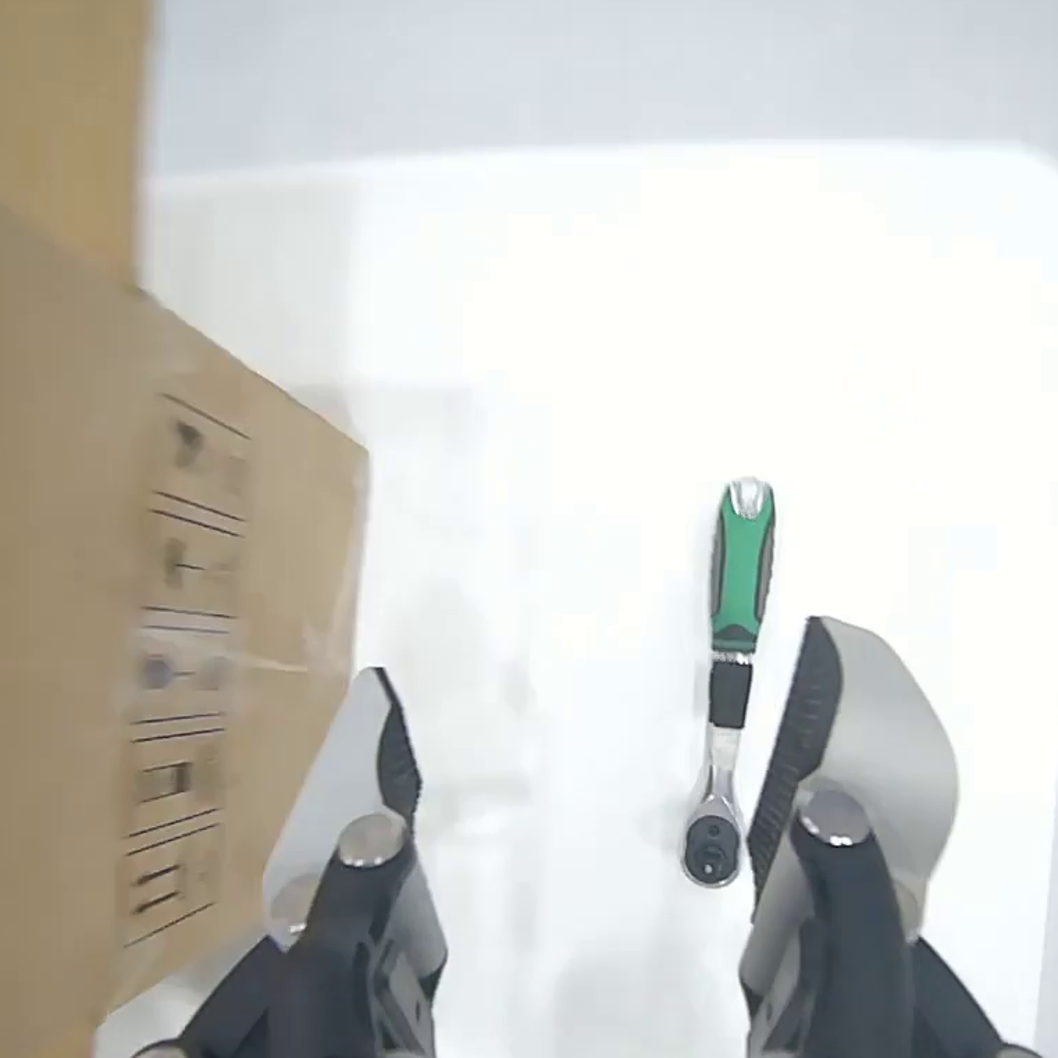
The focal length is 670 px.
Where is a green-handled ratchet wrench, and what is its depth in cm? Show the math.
Pixel: (748, 506)
Opposite edges: (706, 886), (751, 478)
Apparent size = √((751 - 706)² + (886 - 478)²) = 410 px
Real size ≈ 19.8 cm
Distance = focal length × real size / apparent size = 670 × 19.8 / 410 = 32.4 cm
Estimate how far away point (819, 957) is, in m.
0.07
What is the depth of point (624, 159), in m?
0.35
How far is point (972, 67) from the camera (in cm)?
92.7
